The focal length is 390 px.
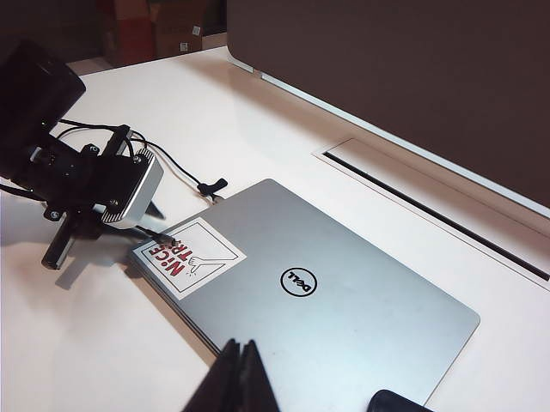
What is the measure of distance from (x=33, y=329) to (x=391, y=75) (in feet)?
2.011

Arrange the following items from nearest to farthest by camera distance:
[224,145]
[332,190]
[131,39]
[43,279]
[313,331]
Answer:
[313,331] < [43,279] < [332,190] < [224,145] < [131,39]

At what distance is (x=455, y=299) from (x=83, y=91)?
0.429m

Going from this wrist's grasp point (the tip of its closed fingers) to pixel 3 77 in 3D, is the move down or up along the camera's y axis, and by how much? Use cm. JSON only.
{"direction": "up", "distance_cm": 13.8}

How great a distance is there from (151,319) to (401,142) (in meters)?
0.538

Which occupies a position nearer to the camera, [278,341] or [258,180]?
[278,341]

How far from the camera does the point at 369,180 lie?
632mm

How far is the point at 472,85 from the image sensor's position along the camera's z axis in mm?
575

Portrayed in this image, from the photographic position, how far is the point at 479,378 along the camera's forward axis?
15.01 inches

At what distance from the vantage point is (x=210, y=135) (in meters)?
0.689

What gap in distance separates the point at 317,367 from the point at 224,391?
29.8 cm

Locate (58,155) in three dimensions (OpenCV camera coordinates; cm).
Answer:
(-20.8, -4.6, 36.7)

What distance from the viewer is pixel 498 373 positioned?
387 millimetres

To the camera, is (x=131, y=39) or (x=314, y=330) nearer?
(x=314, y=330)

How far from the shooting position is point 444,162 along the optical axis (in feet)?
2.240

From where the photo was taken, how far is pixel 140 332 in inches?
15.06

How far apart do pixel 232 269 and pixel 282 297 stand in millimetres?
65

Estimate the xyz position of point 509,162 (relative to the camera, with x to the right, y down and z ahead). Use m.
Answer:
(0.344, -0.063, 0.590)

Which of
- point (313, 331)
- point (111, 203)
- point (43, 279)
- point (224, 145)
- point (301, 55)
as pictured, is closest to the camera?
point (111, 203)

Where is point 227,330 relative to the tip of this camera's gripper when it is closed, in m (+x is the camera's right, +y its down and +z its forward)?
(-0.041, 0.083, 0.277)

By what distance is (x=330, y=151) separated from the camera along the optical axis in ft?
2.258

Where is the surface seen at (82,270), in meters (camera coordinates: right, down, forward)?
(-0.218, 0.073, 0.433)

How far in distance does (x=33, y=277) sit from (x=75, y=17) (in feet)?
9.596

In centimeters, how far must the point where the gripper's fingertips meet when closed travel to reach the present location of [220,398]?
1.8

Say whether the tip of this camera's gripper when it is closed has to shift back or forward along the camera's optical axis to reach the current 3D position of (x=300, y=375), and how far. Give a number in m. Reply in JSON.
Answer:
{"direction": "forward", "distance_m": 0.250}

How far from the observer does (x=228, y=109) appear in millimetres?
773
